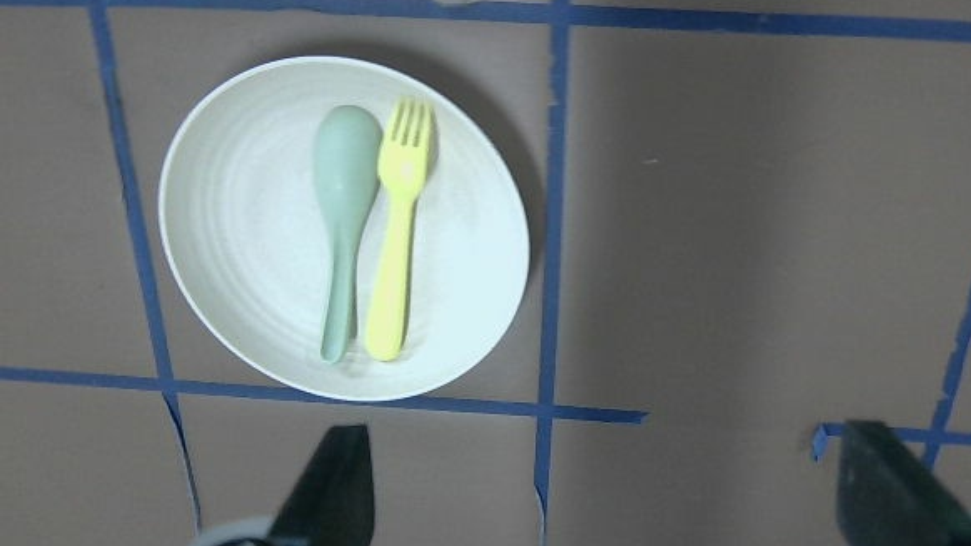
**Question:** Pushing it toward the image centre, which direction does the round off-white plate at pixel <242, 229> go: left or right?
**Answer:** right

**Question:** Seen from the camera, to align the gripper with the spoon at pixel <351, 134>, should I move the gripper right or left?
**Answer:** left

